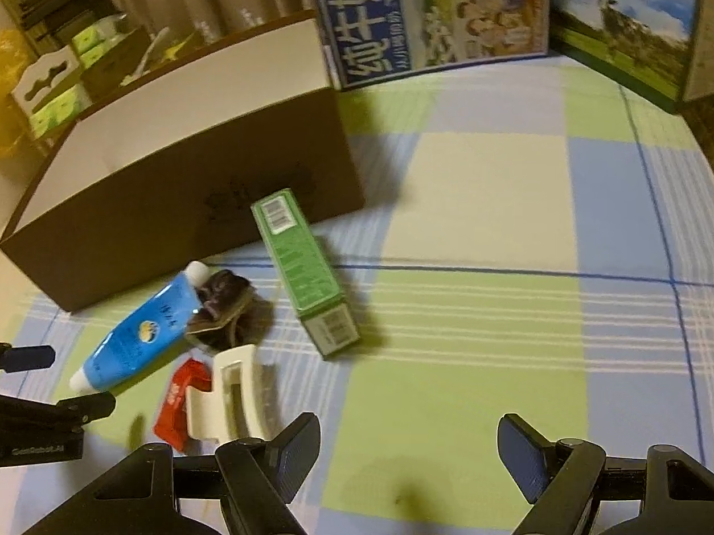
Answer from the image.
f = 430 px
(1) How much jaw opening does the green carton located at (303, 268) require?
1: 3.0 cm
2: 1.6 cm
Solution: 1: 3.0 cm
(2) Depth estimate for the green carton located at (303, 268), please.
1: 113.9 cm
2: 53.5 cm
3: 25.1 cm
Solution: 3: 25.1 cm
(3) Depth estimate for the brown box located at (152, 181), please.
1: 26.6 cm
2: 45.5 cm
3: 77.8 cm
Solution: 1: 26.6 cm
